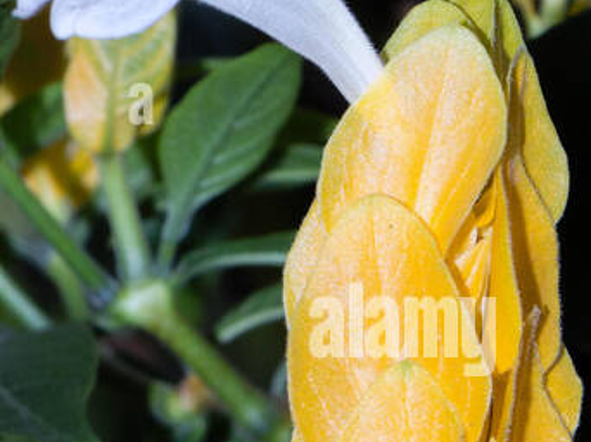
**What depth would a depth sensor at the camera report for the green stem at (201, 356)? Measure in centimetres. Return JSON.**
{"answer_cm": 37.2}

**So which is further, pixel (216, 403) or pixel (398, 265)? Return JSON.**
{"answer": "pixel (216, 403)"}

**Does pixel (398, 408) lie beyond 20 cm of the camera? Return JSON.**
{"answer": true}

